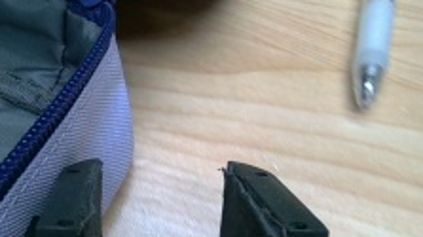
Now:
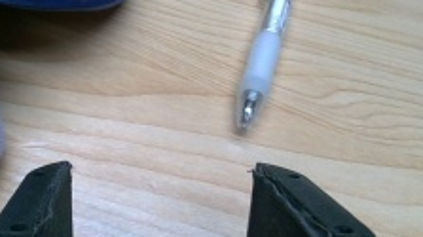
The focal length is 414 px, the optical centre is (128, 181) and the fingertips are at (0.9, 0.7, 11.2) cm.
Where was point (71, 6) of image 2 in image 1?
out of view
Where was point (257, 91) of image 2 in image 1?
[376, 66]
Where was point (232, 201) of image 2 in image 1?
[357, 183]
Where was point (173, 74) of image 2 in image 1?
[278, 49]
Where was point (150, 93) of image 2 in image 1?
[258, 70]
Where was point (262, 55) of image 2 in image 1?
[376, 26]
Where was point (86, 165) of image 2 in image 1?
[204, 147]
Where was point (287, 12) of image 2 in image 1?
out of view
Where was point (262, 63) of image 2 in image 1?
[376, 34]
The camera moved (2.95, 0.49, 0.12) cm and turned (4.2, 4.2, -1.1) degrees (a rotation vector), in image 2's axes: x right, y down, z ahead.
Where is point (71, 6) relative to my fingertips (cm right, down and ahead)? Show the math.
Match in image 1: out of view, so can't triangulate
Depth by eye ~ 13.9 cm
Right of the camera = (x - centre x) * depth / focal length = (71 - 128) * 13.9 / 414 = -1.9 cm
Down from the camera = (y - centre y) * depth / focal length = (6 - 181) * 13.9 / 414 = -5.9 cm
Offset = (right, down, depth) - fingertips = (-1.9, -5.9, 13.9) - (0.9, 0.7, 11.2) = (-2.8, -6.6, 2.7) cm
If I closed now, would that point be between the fingertips? no
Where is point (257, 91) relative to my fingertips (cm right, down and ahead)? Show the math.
Match in image 1: (376, 66)
Lens distortion: small
Corrected for the turn = (376, 66) rotated by (-4.2, -4.2, 1.1) degrees = (335, 106)
Disparity in x = 335 - 257 = 78 px
Pixels from centre = 335 - 128 = 207 px
Depth = (focal length * move right - pixels from centre * move ahead) / disparity = (414 * 2.95 - 207 * 0.12) / 78 = (1221.3 - 24.84) / 78 = 1196.46 / 78 = 15.3 cm
Right of the camera = (x - centre x) * depth / focal length = (257 - 128) * 15.3 / 414 = 4.8 cm
Down from the camera = (y - centre y) * depth / focal length = (91 - 181) * 15.3 / 414 = -3.3 cm
Offset = (right, down, depth) - fingertips = (4.8, -3.3, 15.3) - (0.9, 0.7, 11.2) = (3.9, -4.0, 4.1) cm
If I closed now, would that point be between the fingertips? no
